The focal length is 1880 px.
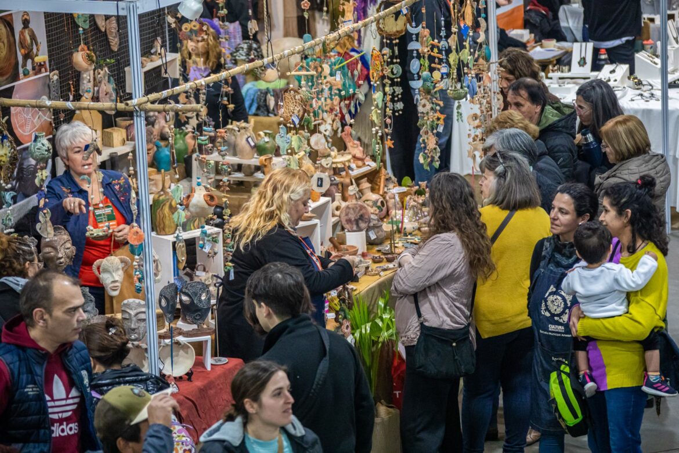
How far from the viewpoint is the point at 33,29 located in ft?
29.1

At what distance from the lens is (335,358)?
554 centimetres

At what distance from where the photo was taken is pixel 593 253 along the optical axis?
6.59 m

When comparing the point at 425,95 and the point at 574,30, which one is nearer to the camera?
the point at 425,95

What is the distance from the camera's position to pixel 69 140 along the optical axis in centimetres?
754

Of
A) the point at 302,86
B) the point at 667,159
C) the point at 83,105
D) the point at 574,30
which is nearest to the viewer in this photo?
the point at 83,105

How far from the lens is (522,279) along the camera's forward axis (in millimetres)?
7668

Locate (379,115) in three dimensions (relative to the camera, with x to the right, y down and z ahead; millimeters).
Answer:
(217, -607, 10273)

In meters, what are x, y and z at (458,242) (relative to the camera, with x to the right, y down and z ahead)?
(0.46, 0.06, 7.18)

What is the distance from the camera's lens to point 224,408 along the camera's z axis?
7.51 m

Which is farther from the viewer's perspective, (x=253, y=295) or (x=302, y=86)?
(x=302, y=86)

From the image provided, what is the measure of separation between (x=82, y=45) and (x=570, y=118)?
2.85 m

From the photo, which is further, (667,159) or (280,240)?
(667,159)

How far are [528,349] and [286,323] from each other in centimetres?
258

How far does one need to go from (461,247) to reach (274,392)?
8.07 ft

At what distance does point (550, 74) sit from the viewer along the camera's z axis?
17719 mm

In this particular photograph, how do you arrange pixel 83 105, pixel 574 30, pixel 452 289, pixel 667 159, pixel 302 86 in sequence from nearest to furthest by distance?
1. pixel 83 105
2. pixel 452 289
3. pixel 302 86
4. pixel 667 159
5. pixel 574 30

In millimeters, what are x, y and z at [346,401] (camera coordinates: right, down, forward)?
(20, 520, 5602)

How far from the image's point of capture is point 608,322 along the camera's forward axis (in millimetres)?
6699

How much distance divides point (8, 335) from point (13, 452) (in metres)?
0.34

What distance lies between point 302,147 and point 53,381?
414 cm

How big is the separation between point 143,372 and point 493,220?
204 cm

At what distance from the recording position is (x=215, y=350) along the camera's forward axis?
8.15m
